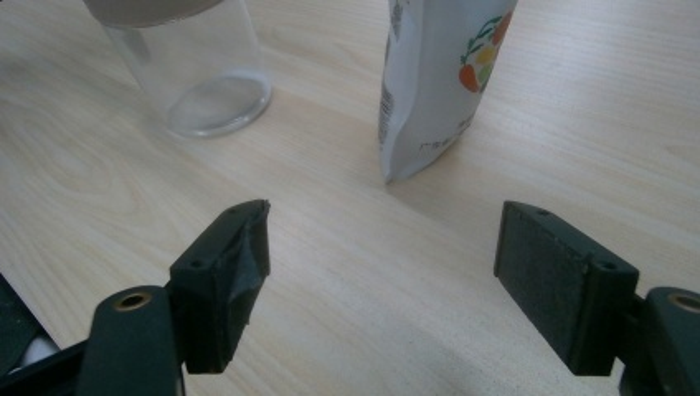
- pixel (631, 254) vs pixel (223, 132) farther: Pixel (223, 132).
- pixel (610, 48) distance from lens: 26 centimeters.
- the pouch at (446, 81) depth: 15 centimeters.
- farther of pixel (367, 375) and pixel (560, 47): Pixel (560, 47).
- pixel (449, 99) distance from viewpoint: 16 centimeters.
